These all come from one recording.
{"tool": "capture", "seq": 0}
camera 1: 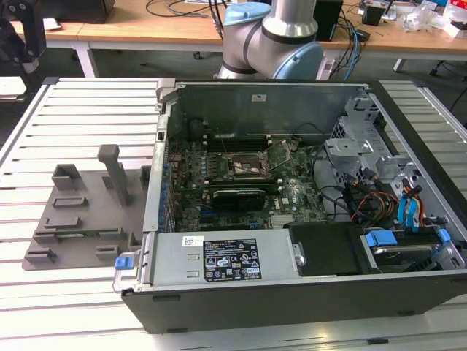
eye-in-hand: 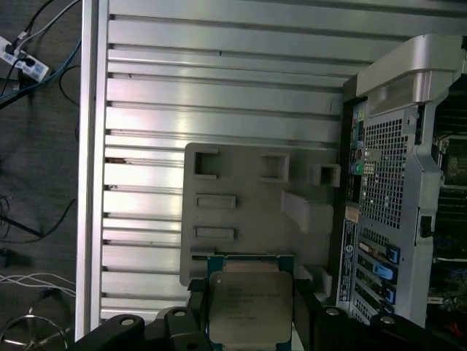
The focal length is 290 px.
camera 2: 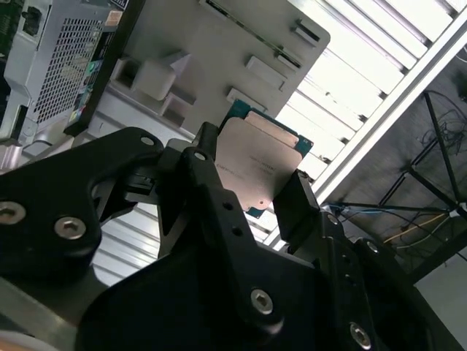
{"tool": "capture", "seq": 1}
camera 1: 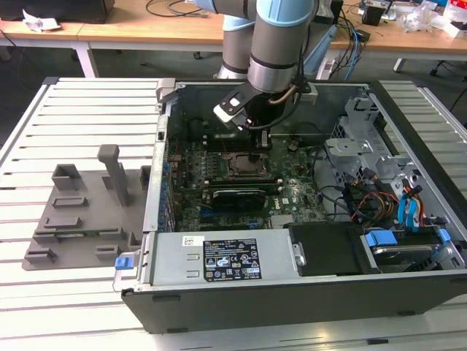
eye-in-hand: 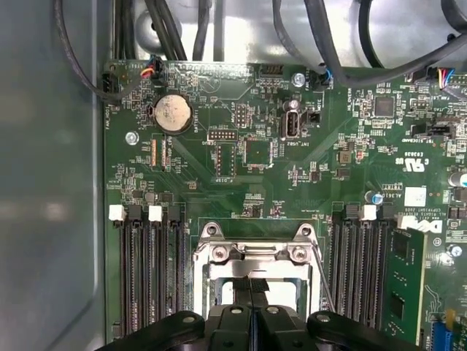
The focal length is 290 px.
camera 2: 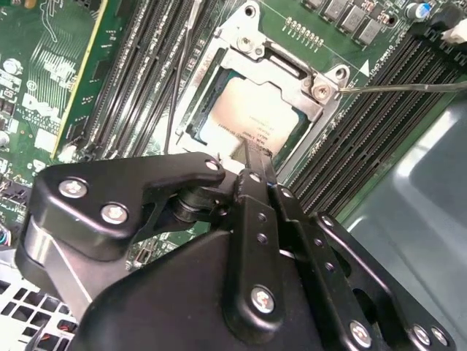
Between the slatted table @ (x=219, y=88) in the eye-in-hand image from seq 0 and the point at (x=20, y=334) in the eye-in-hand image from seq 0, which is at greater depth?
The point at (x=20, y=334) in the eye-in-hand image from seq 0
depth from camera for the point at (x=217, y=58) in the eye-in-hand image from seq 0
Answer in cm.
40.6 cm
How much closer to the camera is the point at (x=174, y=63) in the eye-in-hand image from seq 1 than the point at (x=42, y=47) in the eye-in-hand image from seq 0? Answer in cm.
101.2 cm
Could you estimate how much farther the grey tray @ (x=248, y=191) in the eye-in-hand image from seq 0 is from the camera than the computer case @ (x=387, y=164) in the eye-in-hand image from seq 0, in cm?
9.9 cm
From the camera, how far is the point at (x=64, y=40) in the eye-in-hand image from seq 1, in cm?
12.2 cm
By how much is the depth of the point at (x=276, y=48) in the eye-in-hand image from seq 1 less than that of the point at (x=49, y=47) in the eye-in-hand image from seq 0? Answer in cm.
99.7 cm
